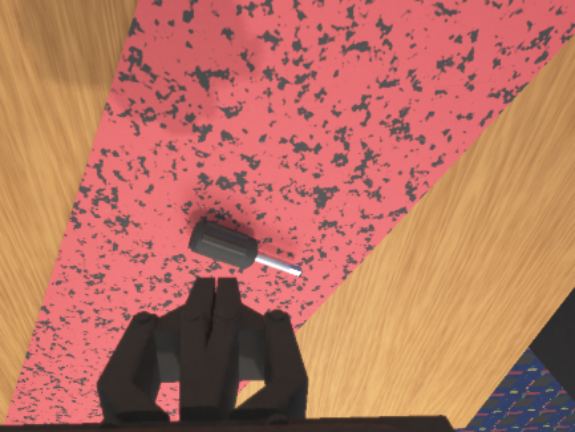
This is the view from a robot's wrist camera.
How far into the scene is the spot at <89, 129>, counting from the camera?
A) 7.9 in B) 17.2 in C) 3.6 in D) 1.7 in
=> A
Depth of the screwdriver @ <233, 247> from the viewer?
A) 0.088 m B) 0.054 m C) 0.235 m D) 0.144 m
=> C
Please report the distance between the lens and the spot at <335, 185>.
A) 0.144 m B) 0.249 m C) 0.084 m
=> B
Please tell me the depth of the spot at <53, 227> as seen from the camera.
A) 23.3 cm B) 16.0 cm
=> A
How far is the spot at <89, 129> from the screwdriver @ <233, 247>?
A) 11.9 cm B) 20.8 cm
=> A
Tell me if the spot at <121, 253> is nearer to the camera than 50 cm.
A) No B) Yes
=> B
